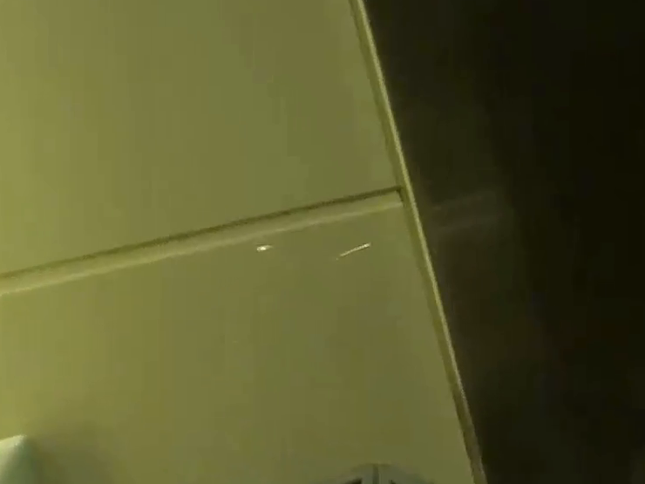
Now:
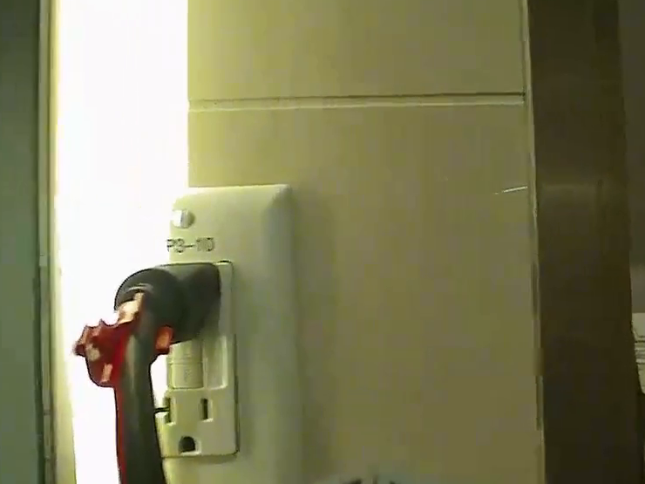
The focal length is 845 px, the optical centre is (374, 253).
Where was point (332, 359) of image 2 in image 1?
out of view
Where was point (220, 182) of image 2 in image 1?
out of view
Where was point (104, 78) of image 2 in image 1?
out of view
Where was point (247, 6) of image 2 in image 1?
out of view
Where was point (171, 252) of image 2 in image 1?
out of view
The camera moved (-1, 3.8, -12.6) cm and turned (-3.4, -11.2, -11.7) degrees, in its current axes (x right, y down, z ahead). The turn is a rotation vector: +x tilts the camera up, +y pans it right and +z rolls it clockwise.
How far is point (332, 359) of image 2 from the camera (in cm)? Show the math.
Match in image 1: out of view, so can't triangulate
Depth by eye ~ 29.8 cm
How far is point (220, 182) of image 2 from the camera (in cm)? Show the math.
Match in image 1: out of view, so can't triangulate
Depth by eye ~ 29.9 cm
